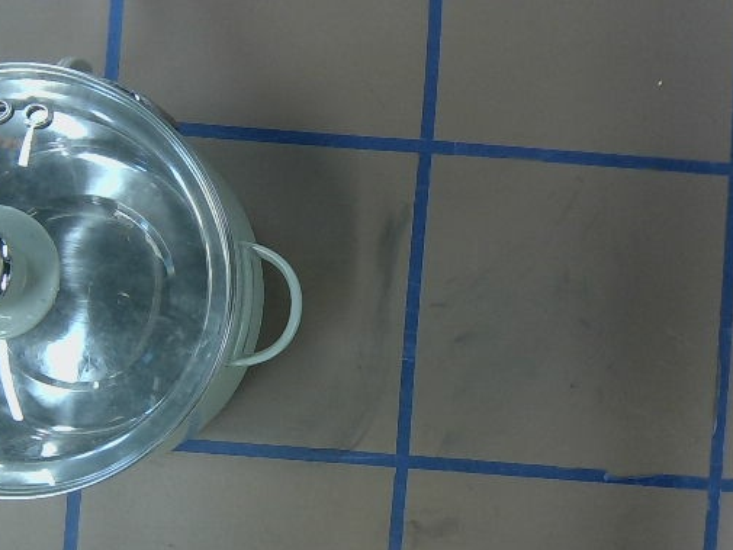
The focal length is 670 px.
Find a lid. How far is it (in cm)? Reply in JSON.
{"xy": [47, 247], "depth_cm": 33.9}
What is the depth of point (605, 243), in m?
0.503
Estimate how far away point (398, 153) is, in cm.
50.3
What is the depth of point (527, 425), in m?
0.503
